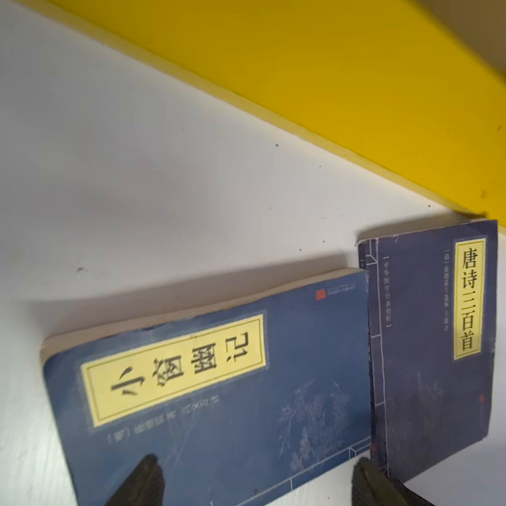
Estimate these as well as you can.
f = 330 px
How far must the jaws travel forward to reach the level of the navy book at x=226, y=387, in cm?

7.8 cm.

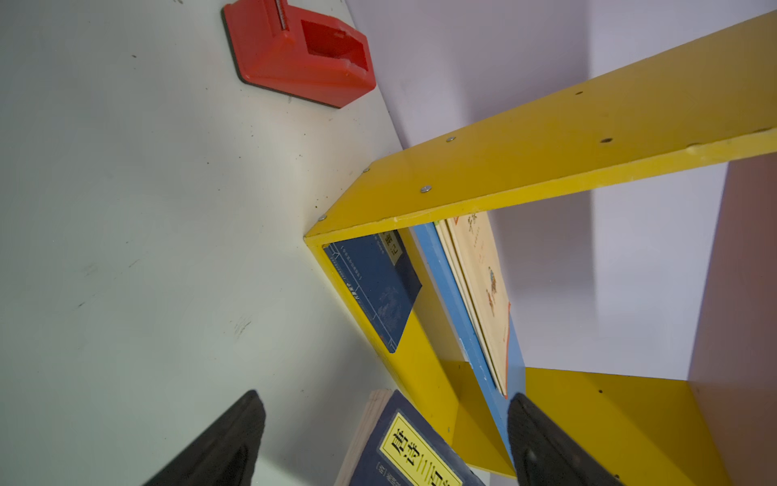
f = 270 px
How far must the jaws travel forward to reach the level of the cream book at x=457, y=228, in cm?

17.8 cm.

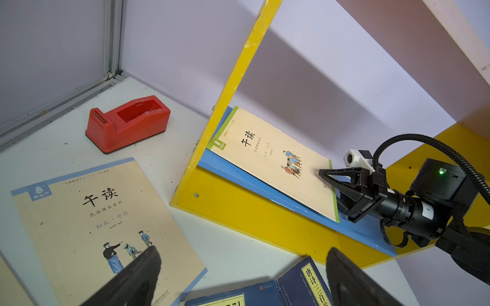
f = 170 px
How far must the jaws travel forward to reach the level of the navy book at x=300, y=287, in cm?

15.0 cm.

